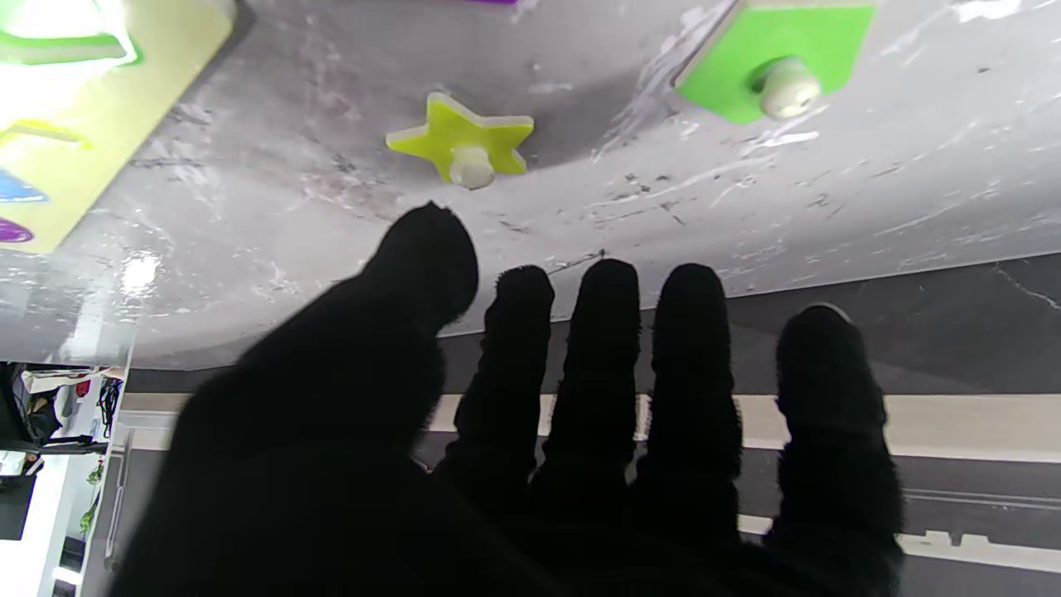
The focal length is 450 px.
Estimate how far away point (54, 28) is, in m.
0.089
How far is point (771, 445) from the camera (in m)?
0.336
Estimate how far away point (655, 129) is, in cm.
13.6
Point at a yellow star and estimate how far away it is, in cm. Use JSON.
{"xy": [466, 142], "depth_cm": 13.7}
